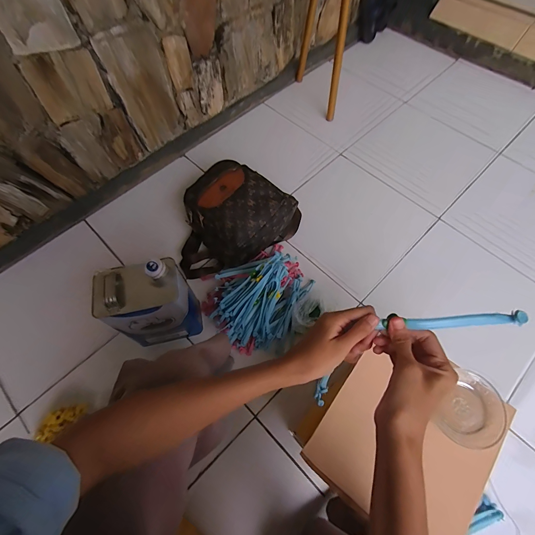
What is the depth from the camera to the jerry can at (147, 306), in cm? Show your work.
Edge pixels: (91, 304), (200, 304)
Real span across the view ≈ 24.8 cm
Apparent span = 200 - 91 = 109 px
Focal length ≈ 310 px
Depth = focal length × real span / apparent span = 310 × 24.8 / 109 = 70.5 cm
